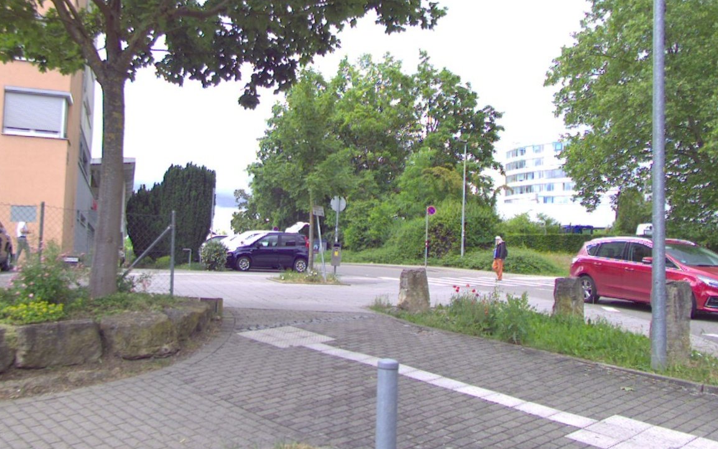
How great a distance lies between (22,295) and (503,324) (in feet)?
19.6

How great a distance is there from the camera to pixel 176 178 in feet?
79.2

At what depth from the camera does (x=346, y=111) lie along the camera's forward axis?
50.0 m

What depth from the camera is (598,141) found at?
38.6 meters

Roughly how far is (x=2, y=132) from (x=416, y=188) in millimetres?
27127

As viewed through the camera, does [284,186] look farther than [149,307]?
Yes

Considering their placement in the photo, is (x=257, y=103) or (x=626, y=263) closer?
(x=257, y=103)

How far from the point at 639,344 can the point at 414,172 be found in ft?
103

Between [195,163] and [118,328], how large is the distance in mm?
19354

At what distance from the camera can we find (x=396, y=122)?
161ft

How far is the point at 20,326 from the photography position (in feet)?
17.0

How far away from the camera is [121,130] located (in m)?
6.84

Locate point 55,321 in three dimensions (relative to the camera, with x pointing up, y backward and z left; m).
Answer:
(-0.88, -5.52, 2.86)

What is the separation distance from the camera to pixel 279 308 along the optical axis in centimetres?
929

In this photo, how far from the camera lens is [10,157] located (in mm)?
21423

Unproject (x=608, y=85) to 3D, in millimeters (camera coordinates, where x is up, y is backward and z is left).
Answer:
(7402, -36199, -13626)

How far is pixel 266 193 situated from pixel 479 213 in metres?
23.4

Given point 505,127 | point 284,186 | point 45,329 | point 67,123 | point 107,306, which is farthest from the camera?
point 505,127

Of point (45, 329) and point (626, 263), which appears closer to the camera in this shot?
point (45, 329)

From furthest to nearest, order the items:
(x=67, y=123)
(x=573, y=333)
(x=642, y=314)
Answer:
(x=67, y=123), (x=642, y=314), (x=573, y=333)

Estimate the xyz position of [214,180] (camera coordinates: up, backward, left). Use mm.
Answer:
(1747, -24665, 5899)

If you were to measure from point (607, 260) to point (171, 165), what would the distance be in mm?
16648

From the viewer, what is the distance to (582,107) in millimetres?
41184
